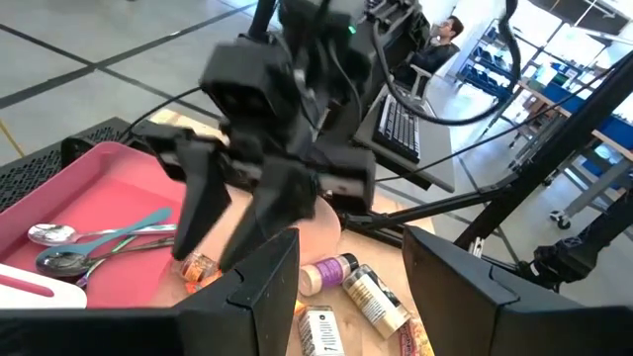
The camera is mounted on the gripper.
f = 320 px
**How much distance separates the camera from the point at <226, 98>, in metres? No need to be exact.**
I'd estimate 0.22 metres.

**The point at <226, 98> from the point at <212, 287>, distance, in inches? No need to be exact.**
Roughly 7 inches in a straight line.

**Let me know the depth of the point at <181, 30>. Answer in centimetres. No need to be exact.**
Depth: 350 centimetres.

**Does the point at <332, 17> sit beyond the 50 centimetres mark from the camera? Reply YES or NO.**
NO

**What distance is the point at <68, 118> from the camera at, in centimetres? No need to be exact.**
Somewhere near 182 centimetres.

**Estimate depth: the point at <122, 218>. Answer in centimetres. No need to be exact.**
Maybe 49 centimetres.

